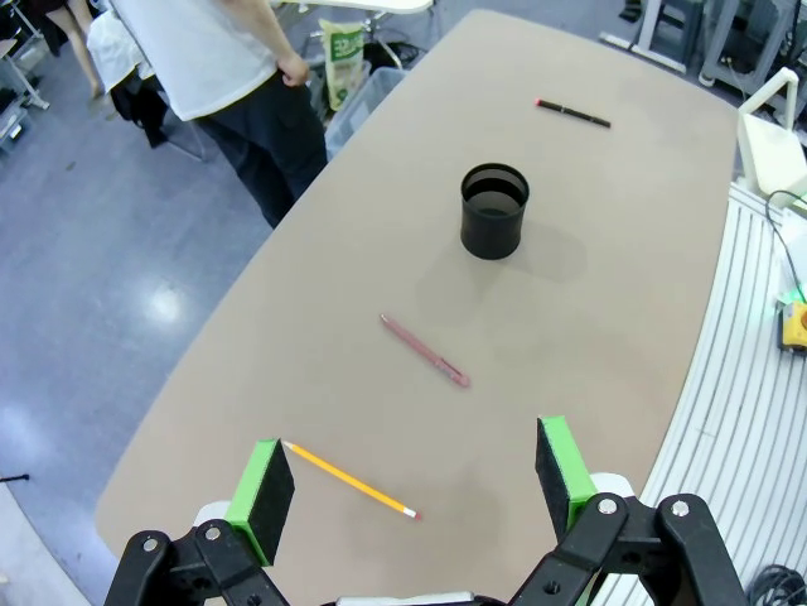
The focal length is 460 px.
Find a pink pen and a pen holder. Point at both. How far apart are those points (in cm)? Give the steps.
Pink pen: pixel (401, 333), depth ≈ 57.1 cm
Pen holder: pixel (494, 190), depth ≈ 56.8 cm
Offset across the image ≈ 21.9 cm
Depth offset = 57.1 - 56.8 = 0.3 cm
Straight-line distance = sqrt(offset across the image^2 + depth offset^2) = sqrt(21.9^2 + 0.3^2) = 21.9 cm
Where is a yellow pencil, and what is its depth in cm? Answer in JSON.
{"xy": [300, 451], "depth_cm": 52.2}
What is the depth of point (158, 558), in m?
0.080
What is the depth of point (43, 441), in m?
1.578
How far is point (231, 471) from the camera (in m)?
0.526
